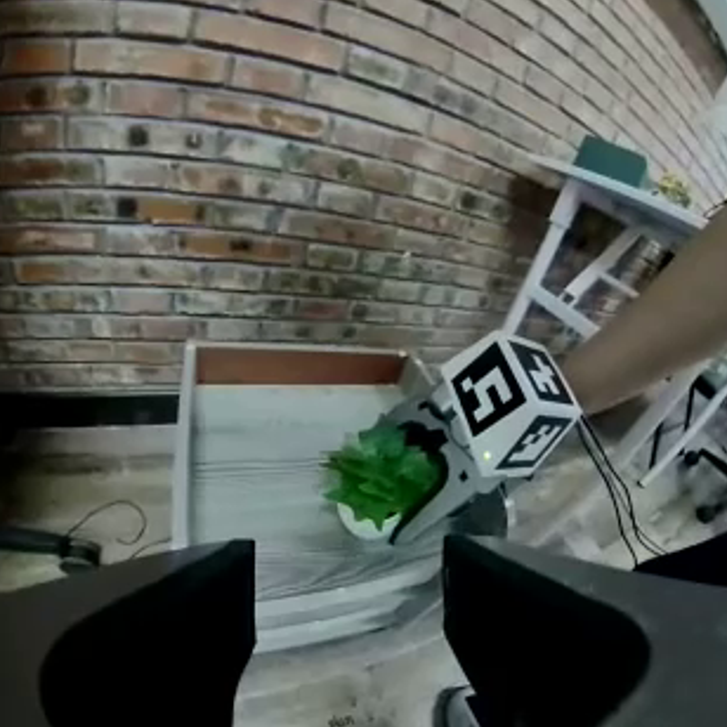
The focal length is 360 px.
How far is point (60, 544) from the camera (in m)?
0.45
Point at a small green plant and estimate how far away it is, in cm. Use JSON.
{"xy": [381, 475], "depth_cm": 29.5}
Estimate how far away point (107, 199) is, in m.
0.49
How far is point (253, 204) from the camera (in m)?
0.59
